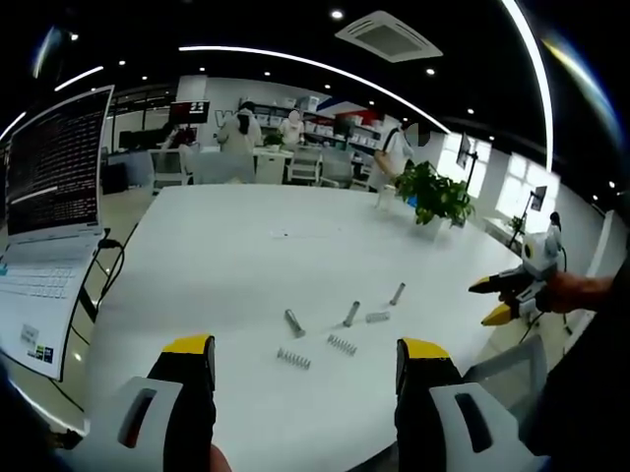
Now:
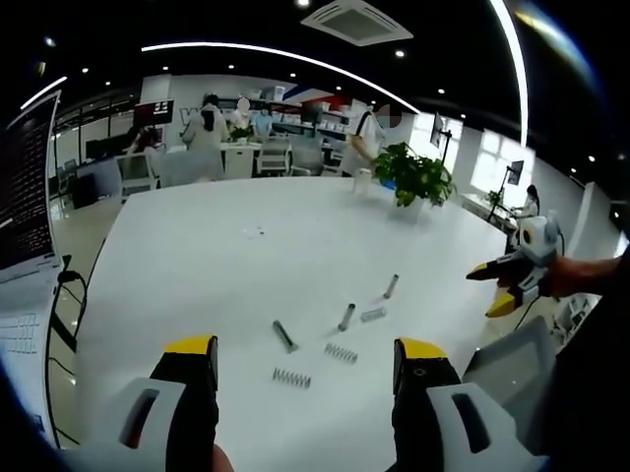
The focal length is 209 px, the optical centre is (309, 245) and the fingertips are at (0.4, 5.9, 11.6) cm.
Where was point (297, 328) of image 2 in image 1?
[306, 318]
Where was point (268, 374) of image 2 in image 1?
[273, 352]
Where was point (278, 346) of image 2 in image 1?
[286, 331]
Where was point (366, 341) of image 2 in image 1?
[369, 338]
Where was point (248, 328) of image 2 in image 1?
[261, 313]
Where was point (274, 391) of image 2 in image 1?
[276, 370]
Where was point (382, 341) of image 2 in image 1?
[383, 341]
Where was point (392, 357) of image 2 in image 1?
[395, 357]
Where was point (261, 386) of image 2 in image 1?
[265, 364]
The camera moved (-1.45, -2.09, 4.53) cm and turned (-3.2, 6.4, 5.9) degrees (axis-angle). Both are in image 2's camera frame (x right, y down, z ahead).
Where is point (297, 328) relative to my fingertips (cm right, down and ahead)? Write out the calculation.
In image 1: (306, 318)
Lens distortion: too large to triangulate
Estimated depth ≈ 32.5 cm
Right of the camera ≈ -2.1 cm
Down from the camera ≈ 13.8 cm
Offset = (right, down, depth) - fingertips = (-2.1, 13.8, 32.5) - (0.4, 5.9, 11.6) = (-2.5, 7.9, 20.9) cm
Would the fingertips close on that exact spot? no
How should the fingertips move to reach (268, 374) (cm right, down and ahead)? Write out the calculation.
In image 1: (273, 352)
Lens distortion: too large to triangulate
Estimated depth ≈ 24.6 cm
Right of the camera ≈ -5.7 cm
Down from the camera ≈ 17.9 cm
Offset = (right, down, depth) - fingertips = (-5.7, 17.9, 24.6) - (0.4, 5.9, 11.6) = (-6.1, 12.0, 13.0) cm
Would the fingertips close on that exact spot? no
